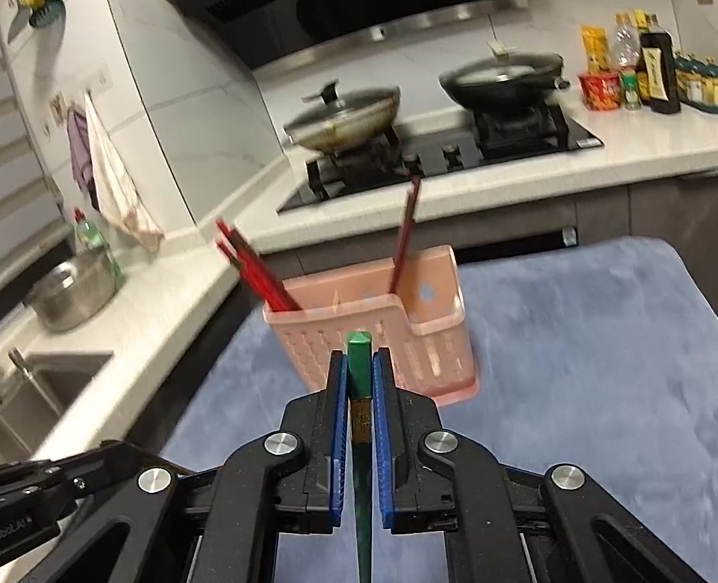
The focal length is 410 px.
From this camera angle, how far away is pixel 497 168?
0.761 m

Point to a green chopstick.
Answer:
(363, 532)

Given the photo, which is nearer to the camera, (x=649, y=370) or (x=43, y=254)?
(x=649, y=370)

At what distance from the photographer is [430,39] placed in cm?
105.6

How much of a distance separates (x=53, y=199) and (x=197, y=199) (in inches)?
20.53

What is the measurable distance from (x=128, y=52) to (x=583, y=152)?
1.012 m

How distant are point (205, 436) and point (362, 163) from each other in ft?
2.571

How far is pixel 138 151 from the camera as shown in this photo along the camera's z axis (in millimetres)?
817

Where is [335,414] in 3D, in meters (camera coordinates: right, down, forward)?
(-0.005, 0.029, 0.093)

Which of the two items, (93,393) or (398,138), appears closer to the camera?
(93,393)

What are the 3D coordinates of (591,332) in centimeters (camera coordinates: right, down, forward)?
(26.4, 5.1, 41.1)

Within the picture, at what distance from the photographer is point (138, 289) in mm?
845

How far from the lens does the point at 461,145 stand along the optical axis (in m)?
0.954

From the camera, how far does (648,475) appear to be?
25.5cm

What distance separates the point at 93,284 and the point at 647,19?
58.95 inches

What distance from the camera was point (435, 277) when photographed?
1.304ft

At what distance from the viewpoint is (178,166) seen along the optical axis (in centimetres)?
86.0

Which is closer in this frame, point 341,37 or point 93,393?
point 93,393
